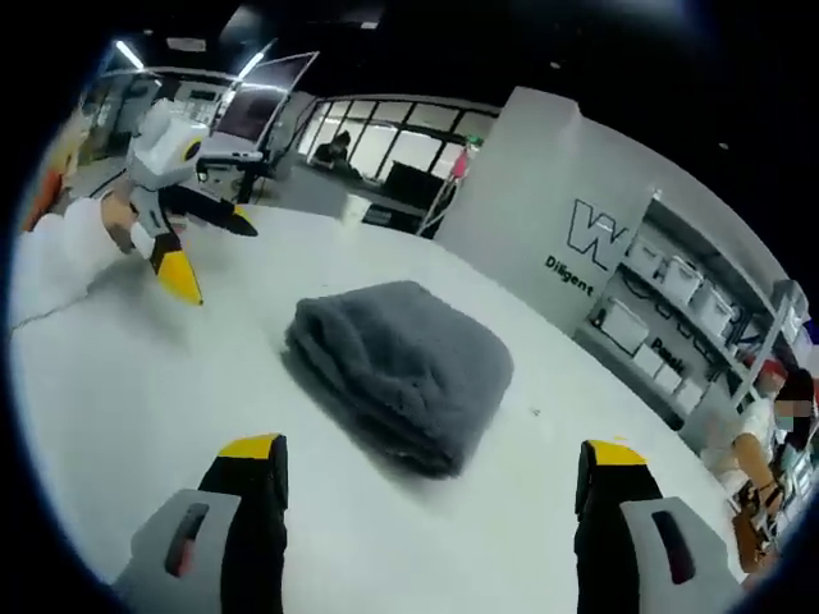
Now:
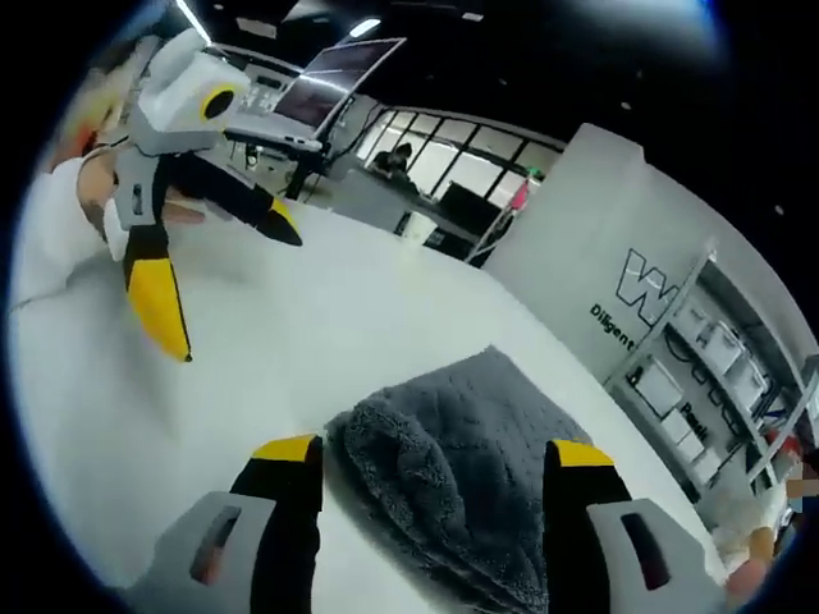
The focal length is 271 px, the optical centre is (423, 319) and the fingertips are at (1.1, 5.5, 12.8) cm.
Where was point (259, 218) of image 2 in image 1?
[225, 220]
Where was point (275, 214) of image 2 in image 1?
[237, 216]
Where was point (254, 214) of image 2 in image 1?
[221, 218]
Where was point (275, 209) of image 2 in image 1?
[237, 213]
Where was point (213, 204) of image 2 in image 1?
[193, 216]
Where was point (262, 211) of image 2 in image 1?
[227, 216]
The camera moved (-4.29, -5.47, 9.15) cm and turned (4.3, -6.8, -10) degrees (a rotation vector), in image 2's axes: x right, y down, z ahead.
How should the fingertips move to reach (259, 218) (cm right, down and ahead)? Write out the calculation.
Same point in image 1: (225, 220)
Lens distortion: too large to triangulate
Estimated depth: about 18.5 cm
Right of the camera: about -13.8 cm
Down from the camera: about -8.5 cm
From the fingertips = (right, down, depth) - fingertips = (-13.8, -8.5, 18.5) - (1.1, 5.5, 12.8) = (-14.9, -14.0, 5.7) cm
Would closing now pinch that exact spot? no
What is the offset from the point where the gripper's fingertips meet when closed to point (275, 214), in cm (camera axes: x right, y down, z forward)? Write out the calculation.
Same point in image 1: (237, 216)
Lens distortion: too large to triangulate
Estimated depth: about 19.1 cm
Right of the camera: about -12.5 cm
Down from the camera: about -8.9 cm
From the fingertips = (right, down, depth) - fingertips = (-12.5, -8.9, 19.1) - (1.1, 5.5, 12.8) = (-13.6, -14.4, 6.3) cm
Would closing now pinch that exact spot? no
